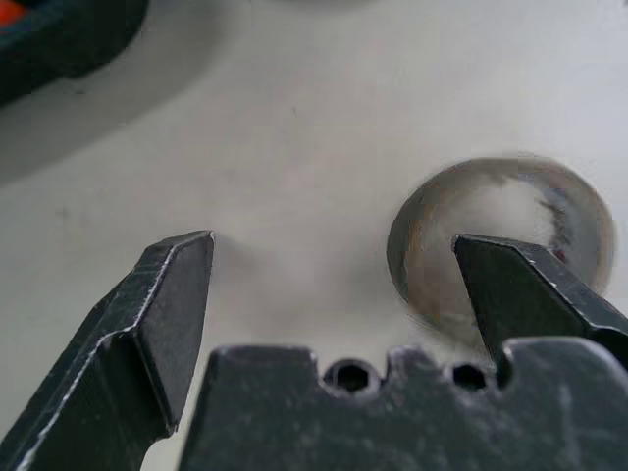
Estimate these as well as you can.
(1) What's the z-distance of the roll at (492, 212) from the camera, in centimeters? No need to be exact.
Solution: Approximately 10 centimeters.
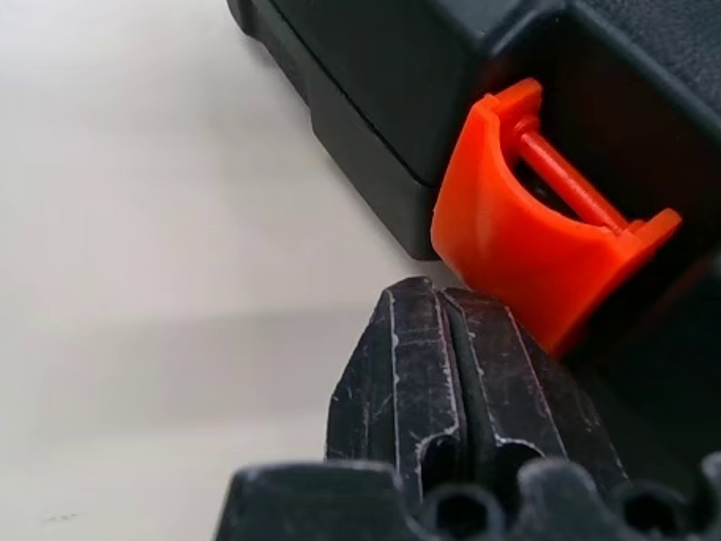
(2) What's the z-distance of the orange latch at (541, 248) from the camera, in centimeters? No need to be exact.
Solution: Approximately 8 centimeters.
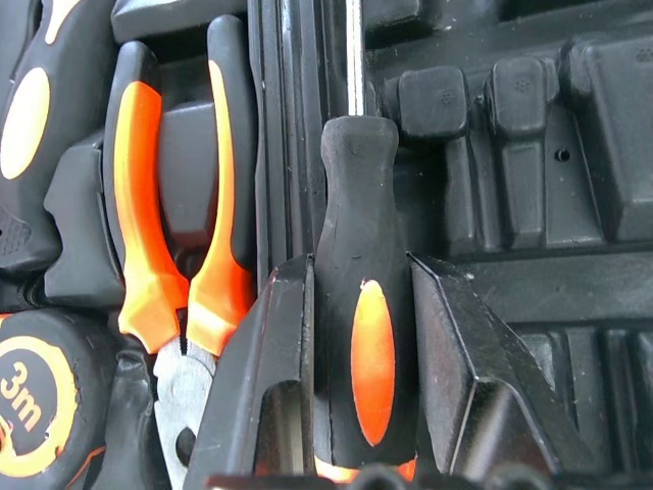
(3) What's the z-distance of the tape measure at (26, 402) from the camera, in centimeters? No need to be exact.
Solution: Approximately 13 centimeters.
